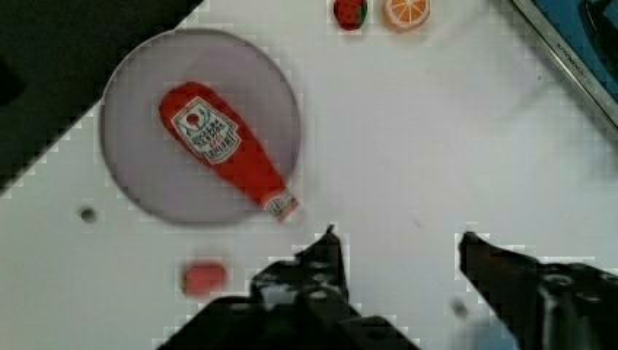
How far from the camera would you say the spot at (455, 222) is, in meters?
0.581 meters

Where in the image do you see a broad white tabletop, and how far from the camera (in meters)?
(408, 139), 0.582 meters

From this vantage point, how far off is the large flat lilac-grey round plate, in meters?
0.551 meters

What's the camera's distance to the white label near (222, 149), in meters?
0.520 meters

